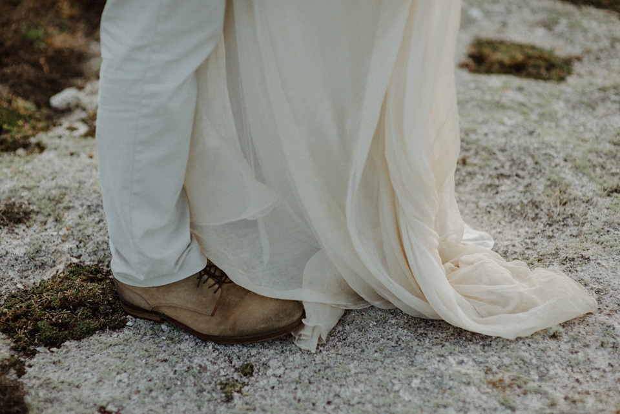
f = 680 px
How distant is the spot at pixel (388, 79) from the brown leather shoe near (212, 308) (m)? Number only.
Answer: 0.44
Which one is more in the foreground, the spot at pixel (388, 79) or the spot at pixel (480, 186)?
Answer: spot at pixel (388, 79)
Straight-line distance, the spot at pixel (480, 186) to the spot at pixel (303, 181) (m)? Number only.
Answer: 0.62
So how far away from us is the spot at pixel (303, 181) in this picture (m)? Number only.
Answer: 1.00
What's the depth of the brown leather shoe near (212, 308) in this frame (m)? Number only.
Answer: 1.07
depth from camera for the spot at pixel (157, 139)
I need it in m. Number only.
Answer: 0.95
